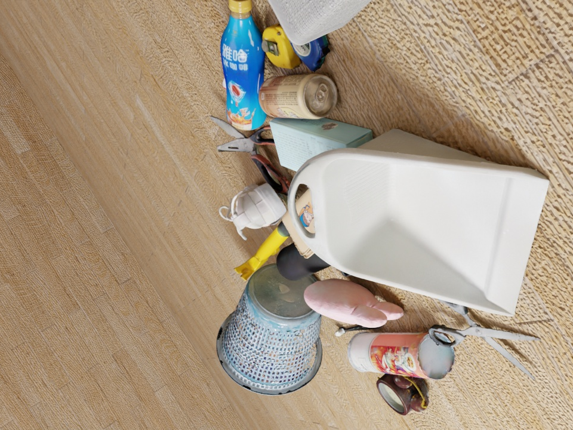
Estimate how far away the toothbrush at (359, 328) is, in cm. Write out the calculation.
Edge pixels: (335, 336), (376, 327)
True span across the view ~ 7.9 cm
Span in the image = sqrt((376 - 335)**2 + (336 - 327)**2) = 42 px
Focal length ~ 550 px
Depth = focal length * true span / span in the image = 550 * 7.9 / 42 = 103.5 cm
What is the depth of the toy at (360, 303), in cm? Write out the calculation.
Edge pixels: (309, 285), (400, 317)
True span across the view ~ 15.7 cm
Span in the image = sqrt((400 - 309)**2 + (317 - 285)**2) = 96 px
Depth = focal length * true span / span in the image = 550 * 15.7 / 96 = 89.9 cm
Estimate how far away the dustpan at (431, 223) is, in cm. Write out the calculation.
Edge pixels: (292, 181), (532, 245)
True span across the view ~ 29.3 cm
Span in the image = sqrt((532 - 292)**2 + (245 - 181)**2) = 248 px
Depth = focal length * true span / span in the image = 550 * 29.3 / 248 = 65.0 cm
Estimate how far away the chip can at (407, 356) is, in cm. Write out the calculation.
Edge pixels: (348, 348), (454, 358)
True span across the view ~ 17.4 cm
Span in the image = sqrt((454 - 348)**2 + (358 - 348)**2) = 106 px
Depth = focal length * true span / span in the image = 550 * 17.4 / 106 = 90.3 cm
